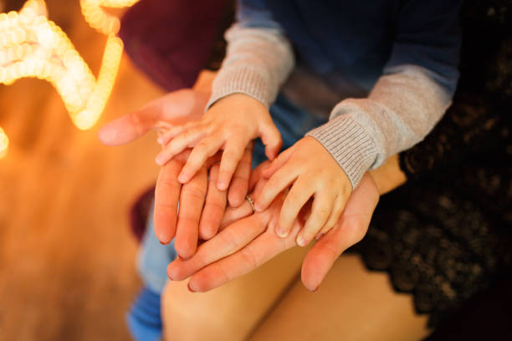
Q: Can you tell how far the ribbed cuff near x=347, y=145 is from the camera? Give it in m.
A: 0.382 m, roughly.
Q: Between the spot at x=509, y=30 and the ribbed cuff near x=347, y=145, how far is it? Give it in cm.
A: Around 20.2 cm, point to point.
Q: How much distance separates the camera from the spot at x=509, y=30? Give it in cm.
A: It's about 43.7 cm away.
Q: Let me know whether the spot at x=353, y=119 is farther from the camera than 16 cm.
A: Yes.
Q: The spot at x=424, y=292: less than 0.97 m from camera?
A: Yes.
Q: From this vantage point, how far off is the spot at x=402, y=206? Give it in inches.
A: Somewhere near 18.9 in.
